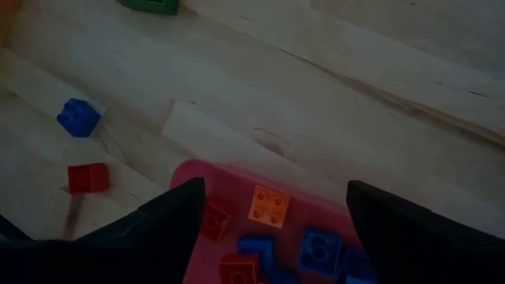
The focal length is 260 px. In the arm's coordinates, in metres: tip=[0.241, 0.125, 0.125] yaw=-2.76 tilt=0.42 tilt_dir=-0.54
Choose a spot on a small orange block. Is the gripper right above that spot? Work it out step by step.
Small orange block: pixel (271, 201)
Where the gripper would land: (304, 159)
Offset right in the picture ~ -0.028 m
Offset up in the picture ~ -0.036 m
Picture right, in the arm's axes = (cos(yaw), sin(yaw)) = (cos(-2.76), sin(-2.76)) = (-0.928, -0.372)
Picture up, in the arm's axes = (-sin(yaw), cos(yaw)) = (0.372, -0.928)
Move = offset right * picture right + offset up * picture up = -0.028 * (-0.928, -0.372) + (-0.036) * (0.372, -0.928) = (0.013, 0.044) m
New position = tip + move = (0.241, 0.125) + (0.013, 0.044) = (0.254, 0.169) m
Distance to move = sqrt(0.013**2 + 0.044**2) = 0.046 m
Lined up (within 0.02 m)? 0.046 >= 0.02, so no
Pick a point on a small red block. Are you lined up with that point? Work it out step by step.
Small red block: pixel (88, 176)
Where the gripper would land: (304, 159)
Offset right in the picture ~ -0.228 m
Offset up in the picture ~ -0.022 m
Picture right, in the arm's axes = (cos(yaw), sin(yaw)) = (cos(-2.76), sin(-2.76)) = (-0.928, -0.372)
Picture up, in the arm's axes = (-sin(yaw), cos(yaw)) = (0.372, -0.928)
Move = offset right * picture right + offset up * picture up = -0.228 * (-0.928, -0.372) + (-0.022) * (0.372, -0.928) = (0.203, 0.105) m
New position = tip + move = (0.241, 0.125) + (0.203, 0.105) = (0.444, 0.230) m
Distance to move = sqrt(0.203**2 + 0.105**2) = 0.229 m
Lined up (within 0.02 m)? 0.229 >= 0.02, so no
